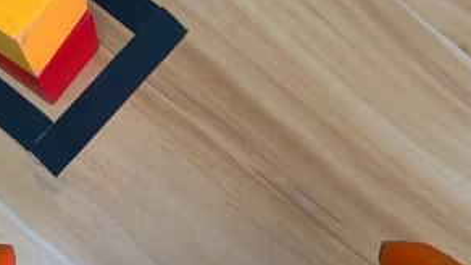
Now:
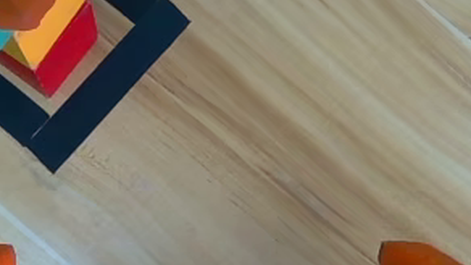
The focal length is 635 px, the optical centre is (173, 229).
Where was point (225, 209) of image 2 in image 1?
[221, 210]
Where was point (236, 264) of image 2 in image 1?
[232, 263]
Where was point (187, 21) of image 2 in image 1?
[185, 31]
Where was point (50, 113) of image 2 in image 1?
[53, 119]
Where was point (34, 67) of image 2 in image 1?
[38, 74]
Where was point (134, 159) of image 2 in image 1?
[134, 162]
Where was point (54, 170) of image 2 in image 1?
[56, 173]
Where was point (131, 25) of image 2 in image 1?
[131, 34]
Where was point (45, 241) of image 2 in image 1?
[48, 242]
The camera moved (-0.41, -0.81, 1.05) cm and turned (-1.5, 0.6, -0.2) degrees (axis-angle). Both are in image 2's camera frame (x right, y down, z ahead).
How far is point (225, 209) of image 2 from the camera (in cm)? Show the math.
Match in image 1: (221, 210)
Lens distortion: small
Without the rotation = (221, 210) rotated by (1.5, -0.6, 0.2) degrees = (214, 194)
Disparity in y = 194 - 209 = -15 px
Pixels from centre = 194 - 229 = -35 px
Depth = (focal length · move down - pixels from centre · move ahead) / disparity = (635 · (-0.81) - (-35) · 1.05) / (-15) = (-514.35 - (-36.75)) / (-15) = -477.6 / (-15) = 31.8 cm
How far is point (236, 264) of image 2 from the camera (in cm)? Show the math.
Match in image 1: (232, 263)
Lens distortion: small
Without the rotation = (232, 263) rotated by (1.5, -0.6, 0.2) degrees = (225, 247)
Disparity in y = 247 - 264 = -17 px
Pixels from centre = 247 - 229 = 18 px
Depth = (focal length · move down - pixels from centre · move ahead) / disparity = (635 · (-0.81) - 18 · 1.05) / (-17) = (-514.35 - 18.9) / (-17) = -533.25 / (-17) = 31.4 cm
